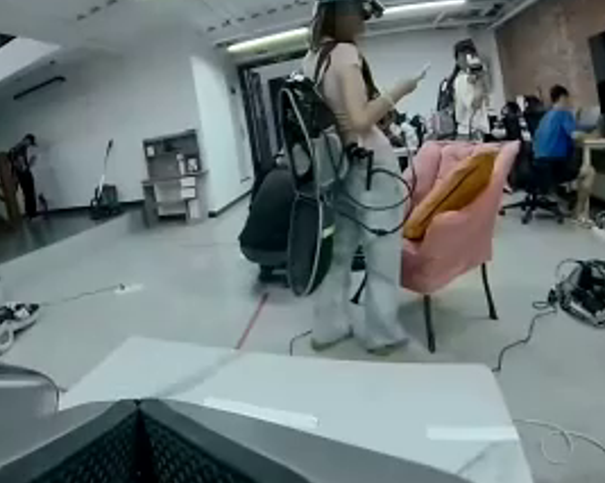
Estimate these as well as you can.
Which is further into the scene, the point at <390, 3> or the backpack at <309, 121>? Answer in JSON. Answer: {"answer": "point at <390, 3>"}
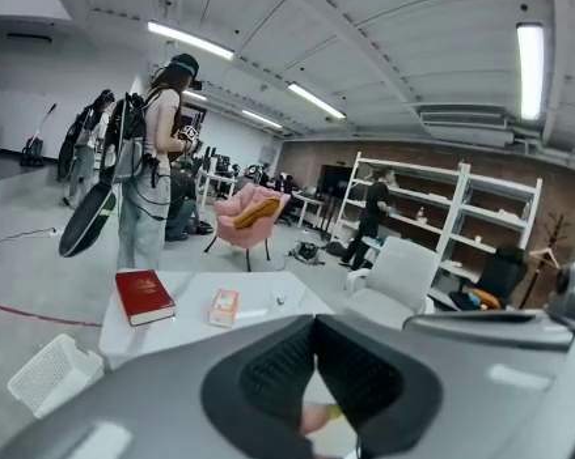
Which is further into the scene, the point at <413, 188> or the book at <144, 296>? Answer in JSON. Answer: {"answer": "point at <413, 188>"}
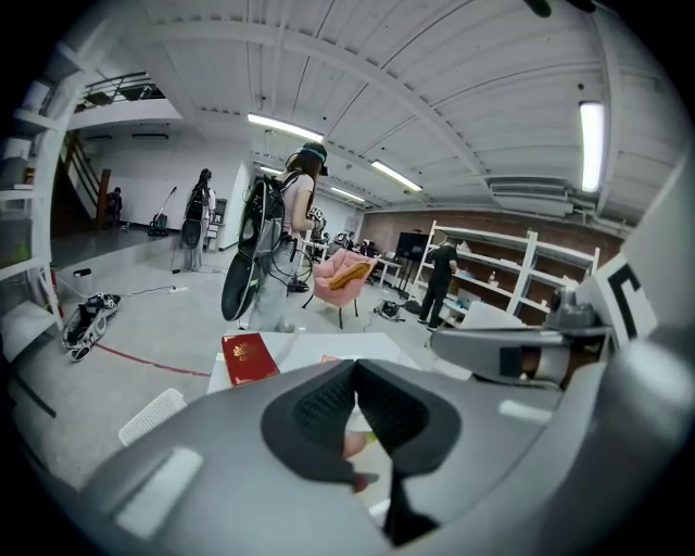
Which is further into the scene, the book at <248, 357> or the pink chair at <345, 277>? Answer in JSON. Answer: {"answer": "pink chair"}
